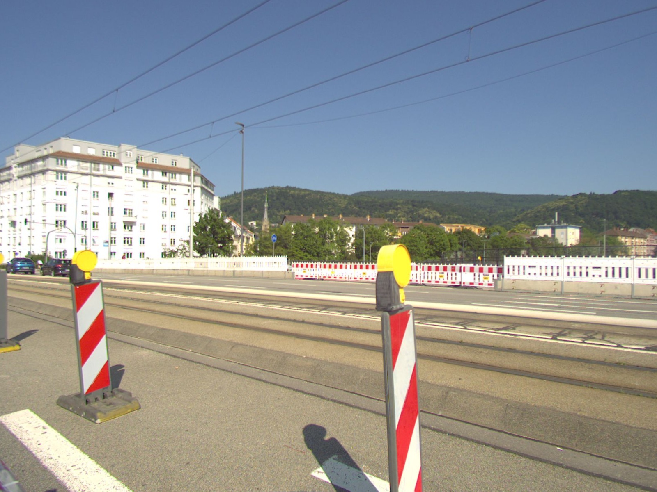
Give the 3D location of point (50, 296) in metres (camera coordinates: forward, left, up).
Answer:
(12.41, 8.79, -1.57)

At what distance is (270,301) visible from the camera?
11.4 meters

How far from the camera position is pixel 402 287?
20.2 meters

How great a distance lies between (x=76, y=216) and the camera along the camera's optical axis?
239 ft

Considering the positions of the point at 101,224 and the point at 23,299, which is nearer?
the point at 23,299

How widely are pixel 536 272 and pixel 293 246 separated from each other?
63.3 metres

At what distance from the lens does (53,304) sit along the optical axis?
1018 cm

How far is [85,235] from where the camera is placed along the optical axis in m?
73.9

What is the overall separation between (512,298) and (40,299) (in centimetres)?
1517

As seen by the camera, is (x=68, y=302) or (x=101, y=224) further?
(x=101, y=224)

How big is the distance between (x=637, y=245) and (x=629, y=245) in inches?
13.3

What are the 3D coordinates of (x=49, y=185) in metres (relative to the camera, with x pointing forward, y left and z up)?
(70.19, 49.99, 10.52)

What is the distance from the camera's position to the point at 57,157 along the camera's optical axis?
71.2 m

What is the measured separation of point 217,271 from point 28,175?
2659 inches

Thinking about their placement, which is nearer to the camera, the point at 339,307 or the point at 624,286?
the point at 339,307

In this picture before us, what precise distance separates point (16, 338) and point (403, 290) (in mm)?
13994

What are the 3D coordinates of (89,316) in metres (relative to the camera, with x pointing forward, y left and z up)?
(8.32, 5.04, -1.44)

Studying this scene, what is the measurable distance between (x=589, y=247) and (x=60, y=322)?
25.1 metres

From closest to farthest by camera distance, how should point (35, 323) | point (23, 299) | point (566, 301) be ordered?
point (35, 323)
point (23, 299)
point (566, 301)

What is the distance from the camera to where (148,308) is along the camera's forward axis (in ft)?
31.8

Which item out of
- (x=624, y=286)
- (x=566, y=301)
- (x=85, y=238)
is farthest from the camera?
(x=85, y=238)

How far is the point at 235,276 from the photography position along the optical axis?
2910 cm

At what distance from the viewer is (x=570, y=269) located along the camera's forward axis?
16.6 meters
